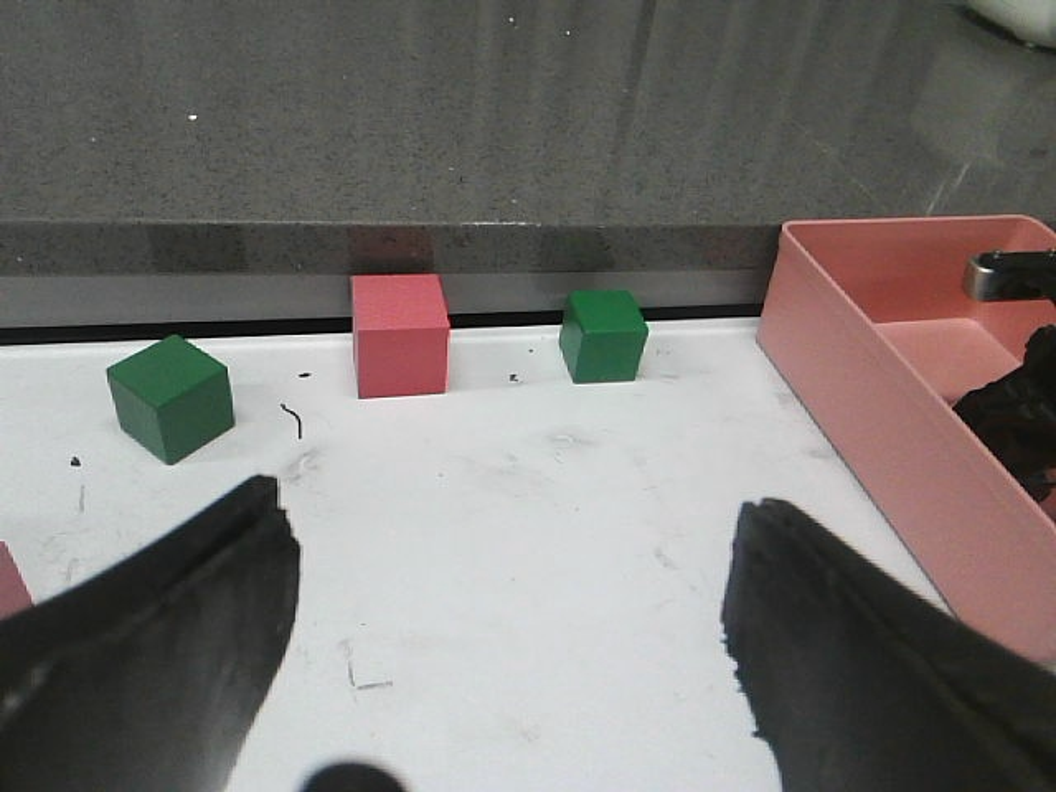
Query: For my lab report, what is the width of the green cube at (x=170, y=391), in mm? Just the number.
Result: 73
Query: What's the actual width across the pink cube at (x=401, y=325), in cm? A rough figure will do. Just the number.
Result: 6
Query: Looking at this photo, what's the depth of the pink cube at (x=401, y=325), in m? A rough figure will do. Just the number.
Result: 0.52
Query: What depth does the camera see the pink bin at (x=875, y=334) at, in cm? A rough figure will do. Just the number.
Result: 51
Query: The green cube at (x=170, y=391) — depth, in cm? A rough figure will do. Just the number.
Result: 47
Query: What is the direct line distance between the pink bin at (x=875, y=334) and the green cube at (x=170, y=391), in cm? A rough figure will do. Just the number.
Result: 43
